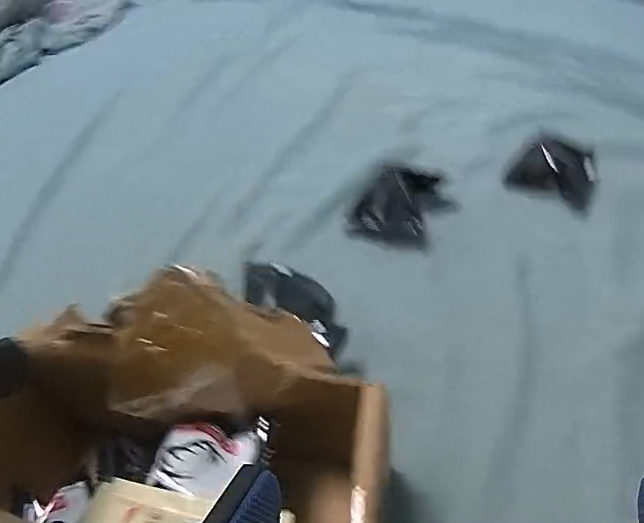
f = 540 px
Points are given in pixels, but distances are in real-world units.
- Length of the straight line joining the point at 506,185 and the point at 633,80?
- Around 10.6 in.
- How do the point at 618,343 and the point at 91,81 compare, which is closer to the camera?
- Should be the point at 618,343.
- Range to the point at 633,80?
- Somewhere near 19.4 in.
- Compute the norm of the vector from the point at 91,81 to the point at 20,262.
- 12.3 in or so.
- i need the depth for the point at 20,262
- Approximately 14.6 in.
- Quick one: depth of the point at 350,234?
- About 13.8 in.
